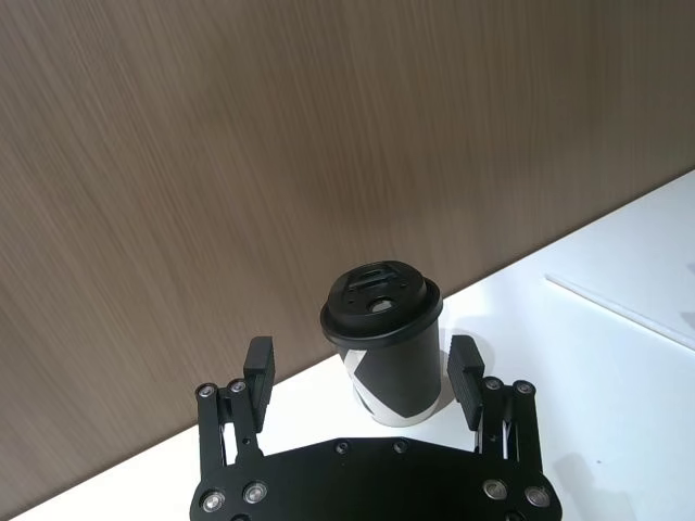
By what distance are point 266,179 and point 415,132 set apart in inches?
5.81

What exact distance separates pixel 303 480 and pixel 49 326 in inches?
11.49

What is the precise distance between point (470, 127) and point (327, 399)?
11.63 inches

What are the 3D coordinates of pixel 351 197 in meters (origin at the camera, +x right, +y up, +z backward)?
(0.004, 0.060, -0.391)

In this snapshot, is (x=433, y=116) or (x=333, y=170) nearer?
(x=333, y=170)

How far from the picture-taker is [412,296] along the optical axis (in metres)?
0.287

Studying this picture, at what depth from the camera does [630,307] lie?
381 millimetres

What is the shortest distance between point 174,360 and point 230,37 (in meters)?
0.265

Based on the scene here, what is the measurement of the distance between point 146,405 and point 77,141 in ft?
0.729

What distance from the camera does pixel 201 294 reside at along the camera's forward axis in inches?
14.20

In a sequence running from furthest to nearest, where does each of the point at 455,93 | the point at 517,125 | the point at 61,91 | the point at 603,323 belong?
the point at 517,125
the point at 455,93
the point at 603,323
the point at 61,91

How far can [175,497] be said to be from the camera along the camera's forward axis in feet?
1.066

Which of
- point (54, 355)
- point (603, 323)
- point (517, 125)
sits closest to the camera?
point (54, 355)

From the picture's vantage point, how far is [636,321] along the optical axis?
367 mm

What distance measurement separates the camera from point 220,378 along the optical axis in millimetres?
390

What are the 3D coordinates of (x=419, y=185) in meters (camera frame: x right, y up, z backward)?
(0.072, 0.076, -0.418)

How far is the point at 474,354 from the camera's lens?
0.167 m

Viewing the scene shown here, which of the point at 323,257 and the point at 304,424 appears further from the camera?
the point at 323,257

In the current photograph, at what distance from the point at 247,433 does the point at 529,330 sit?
1.026 feet

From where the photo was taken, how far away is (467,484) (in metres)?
0.116

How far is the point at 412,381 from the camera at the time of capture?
30.2cm

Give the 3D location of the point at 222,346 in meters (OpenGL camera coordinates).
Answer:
(-0.111, -0.075, -0.382)

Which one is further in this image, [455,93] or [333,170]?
[455,93]
